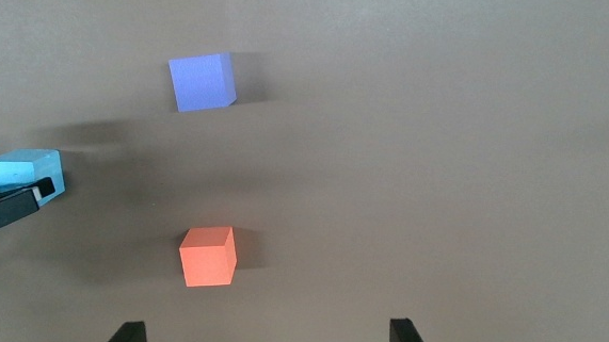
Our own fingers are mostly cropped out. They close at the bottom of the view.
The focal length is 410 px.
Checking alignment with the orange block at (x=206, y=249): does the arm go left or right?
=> left
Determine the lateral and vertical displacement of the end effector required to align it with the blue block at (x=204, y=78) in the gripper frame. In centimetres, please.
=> 9.1 cm to the left and 13.5 cm up
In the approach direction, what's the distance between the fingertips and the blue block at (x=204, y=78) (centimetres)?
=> 32.7 cm
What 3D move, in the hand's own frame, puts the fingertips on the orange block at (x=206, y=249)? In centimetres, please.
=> 10.4 cm to the left, 8.2 cm down and 37.8 cm forward
